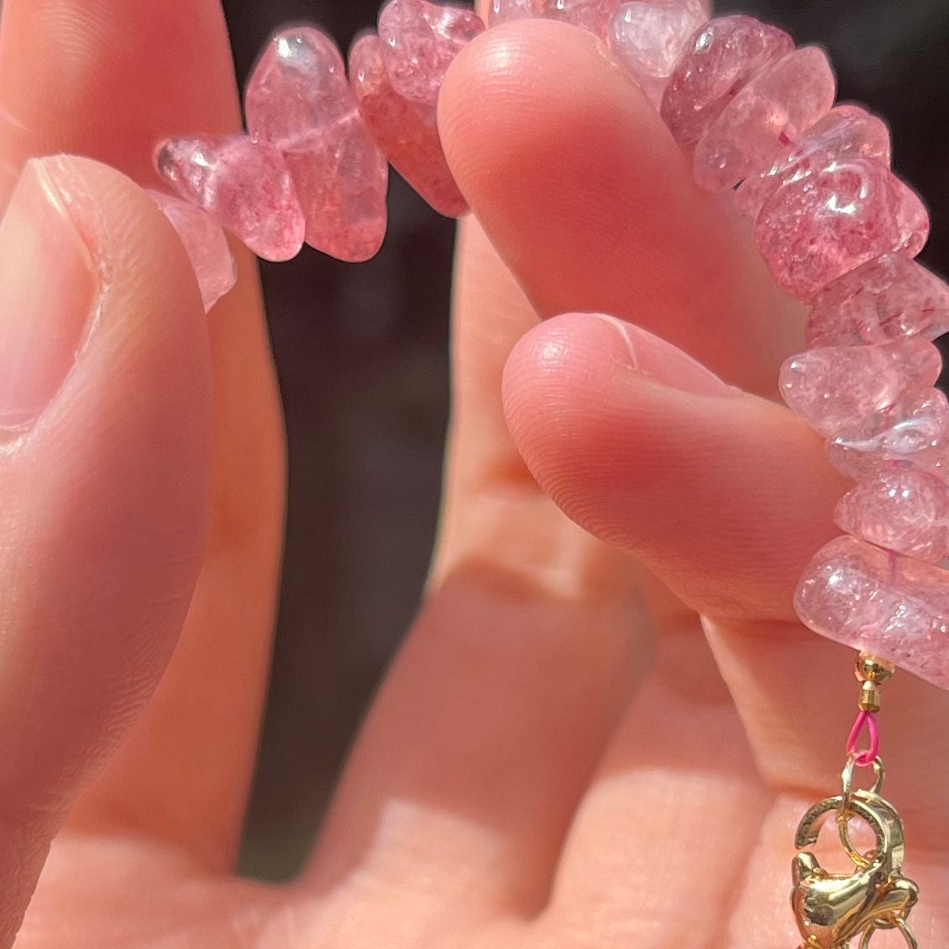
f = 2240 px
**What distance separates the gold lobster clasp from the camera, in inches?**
4.7 inches

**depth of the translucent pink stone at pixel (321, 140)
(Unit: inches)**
5.3 inches

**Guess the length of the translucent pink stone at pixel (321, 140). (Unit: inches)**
0.6 inches

